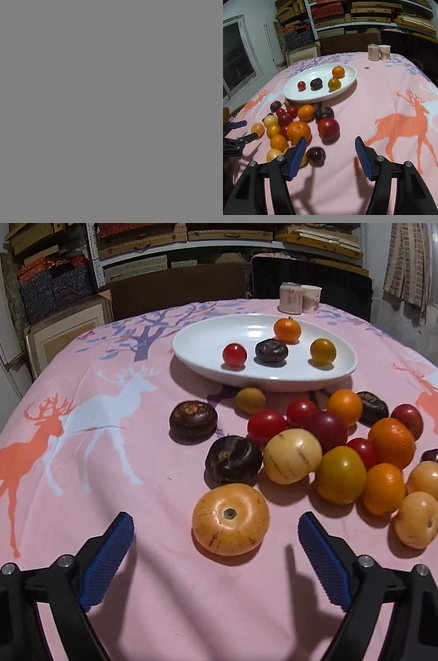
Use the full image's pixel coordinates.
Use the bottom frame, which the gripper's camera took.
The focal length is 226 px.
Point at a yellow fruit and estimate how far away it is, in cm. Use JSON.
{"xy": [323, 351], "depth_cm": 24.5}
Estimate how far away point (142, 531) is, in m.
0.130
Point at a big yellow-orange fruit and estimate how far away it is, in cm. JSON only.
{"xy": [231, 524], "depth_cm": 11.3}
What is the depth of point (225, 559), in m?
0.123
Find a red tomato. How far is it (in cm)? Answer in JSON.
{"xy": [234, 353], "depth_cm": 25.0}
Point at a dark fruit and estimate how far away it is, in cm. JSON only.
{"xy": [271, 350], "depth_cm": 25.3}
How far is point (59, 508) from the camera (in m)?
0.149
